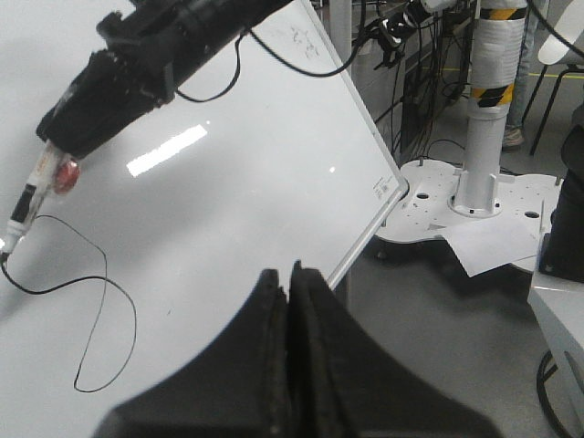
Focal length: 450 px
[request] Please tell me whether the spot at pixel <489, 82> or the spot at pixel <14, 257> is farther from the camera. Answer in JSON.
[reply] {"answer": "spot at pixel <489, 82>"}
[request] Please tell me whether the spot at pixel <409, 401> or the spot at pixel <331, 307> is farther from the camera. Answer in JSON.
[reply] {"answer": "spot at pixel <331, 307>"}
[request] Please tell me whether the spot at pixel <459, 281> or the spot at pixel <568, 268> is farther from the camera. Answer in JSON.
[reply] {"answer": "spot at pixel <459, 281>"}
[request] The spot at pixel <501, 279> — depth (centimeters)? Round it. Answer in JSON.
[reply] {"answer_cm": 180}
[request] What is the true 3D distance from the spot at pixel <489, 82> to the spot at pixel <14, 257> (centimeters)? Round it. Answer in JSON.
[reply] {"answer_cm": 162}
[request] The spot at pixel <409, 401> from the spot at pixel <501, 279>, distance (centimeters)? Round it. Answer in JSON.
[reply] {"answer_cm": 194}
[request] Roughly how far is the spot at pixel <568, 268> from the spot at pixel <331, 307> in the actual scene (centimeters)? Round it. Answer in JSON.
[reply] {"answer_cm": 50}
